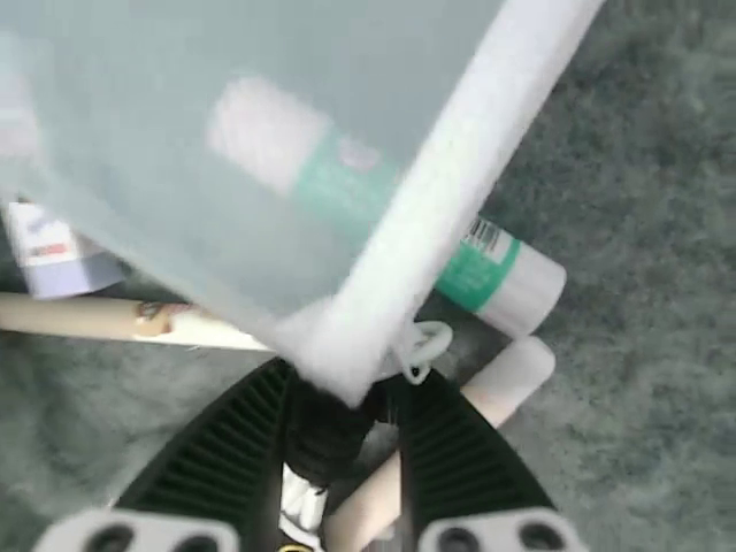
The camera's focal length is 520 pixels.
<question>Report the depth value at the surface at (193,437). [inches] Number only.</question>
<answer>3.7</answer>
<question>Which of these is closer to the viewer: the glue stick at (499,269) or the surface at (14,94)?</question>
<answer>glue stick at (499,269)</answer>
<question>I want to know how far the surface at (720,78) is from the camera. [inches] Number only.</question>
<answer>4.5</answer>
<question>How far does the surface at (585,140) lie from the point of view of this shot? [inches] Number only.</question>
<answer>4.7</answer>
